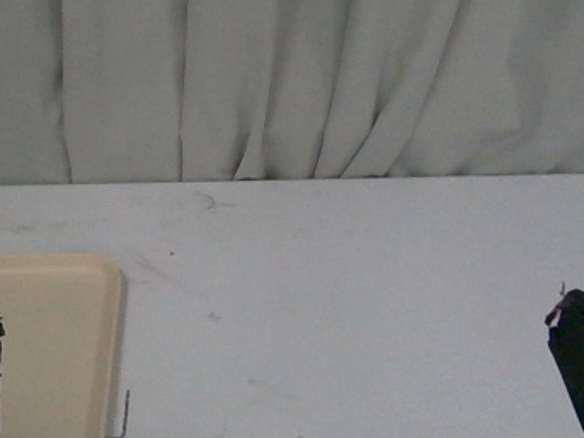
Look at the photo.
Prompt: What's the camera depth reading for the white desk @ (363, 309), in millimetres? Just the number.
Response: 505

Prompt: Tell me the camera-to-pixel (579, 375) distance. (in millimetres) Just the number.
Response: 102

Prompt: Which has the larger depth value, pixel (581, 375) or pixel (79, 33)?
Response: pixel (79, 33)

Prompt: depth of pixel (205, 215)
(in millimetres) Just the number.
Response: 581

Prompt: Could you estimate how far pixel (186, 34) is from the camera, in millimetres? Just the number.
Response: 515

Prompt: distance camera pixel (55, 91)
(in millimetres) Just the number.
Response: 527

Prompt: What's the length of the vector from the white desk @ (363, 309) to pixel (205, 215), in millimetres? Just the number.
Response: 161

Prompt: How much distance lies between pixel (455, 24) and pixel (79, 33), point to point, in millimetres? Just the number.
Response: 291

